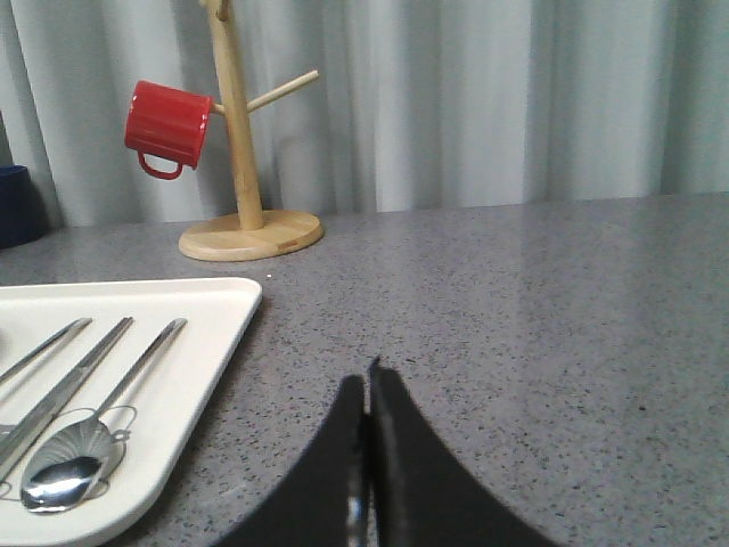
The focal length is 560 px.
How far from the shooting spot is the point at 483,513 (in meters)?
0.067

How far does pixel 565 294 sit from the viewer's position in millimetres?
419

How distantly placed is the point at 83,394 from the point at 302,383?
12.7cm

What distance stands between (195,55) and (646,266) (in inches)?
19.74

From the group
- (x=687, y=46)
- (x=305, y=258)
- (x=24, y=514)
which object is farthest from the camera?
(x=687, y=46)

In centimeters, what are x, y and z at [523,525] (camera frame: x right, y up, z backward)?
(1.8, -3.0, -6.4)

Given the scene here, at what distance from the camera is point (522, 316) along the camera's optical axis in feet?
1.283

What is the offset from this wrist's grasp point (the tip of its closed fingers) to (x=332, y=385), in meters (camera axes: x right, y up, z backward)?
(-0.020, -0.040, -0.205)

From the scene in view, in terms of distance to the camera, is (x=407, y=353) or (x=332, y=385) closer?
(x=332, y=385)

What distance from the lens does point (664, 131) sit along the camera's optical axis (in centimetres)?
64.9

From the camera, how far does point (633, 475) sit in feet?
0.795

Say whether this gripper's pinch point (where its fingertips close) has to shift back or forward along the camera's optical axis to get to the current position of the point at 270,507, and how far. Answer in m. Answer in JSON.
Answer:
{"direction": "back", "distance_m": 0.047}

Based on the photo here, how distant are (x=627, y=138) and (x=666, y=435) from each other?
1.543ft

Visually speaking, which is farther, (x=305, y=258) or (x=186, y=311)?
(x=305, y=258)

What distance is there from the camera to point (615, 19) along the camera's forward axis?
60.6 cm

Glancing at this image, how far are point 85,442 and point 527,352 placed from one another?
246mm

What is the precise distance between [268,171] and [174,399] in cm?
40.0

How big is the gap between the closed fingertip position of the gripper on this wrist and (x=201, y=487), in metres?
0.169

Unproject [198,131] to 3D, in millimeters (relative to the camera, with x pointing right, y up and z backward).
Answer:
(-147, 117, -512)

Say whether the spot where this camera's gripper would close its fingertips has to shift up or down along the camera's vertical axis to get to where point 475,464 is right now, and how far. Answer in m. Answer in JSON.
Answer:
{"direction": "down", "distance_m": 0.060}

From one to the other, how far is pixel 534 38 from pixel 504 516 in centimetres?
62.9

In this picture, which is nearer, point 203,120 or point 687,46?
point 203,120

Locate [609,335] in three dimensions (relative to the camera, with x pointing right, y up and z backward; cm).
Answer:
(15.8, -4.8, -35.8)

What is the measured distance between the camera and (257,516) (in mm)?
68

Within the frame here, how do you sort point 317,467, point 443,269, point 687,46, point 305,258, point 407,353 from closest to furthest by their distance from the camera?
1. point 317,467
2. point 407,353
3. point 443,269
4. point 305,258
5. point 687,46

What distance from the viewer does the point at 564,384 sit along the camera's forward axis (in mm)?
309

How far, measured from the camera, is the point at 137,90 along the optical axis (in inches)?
19.71
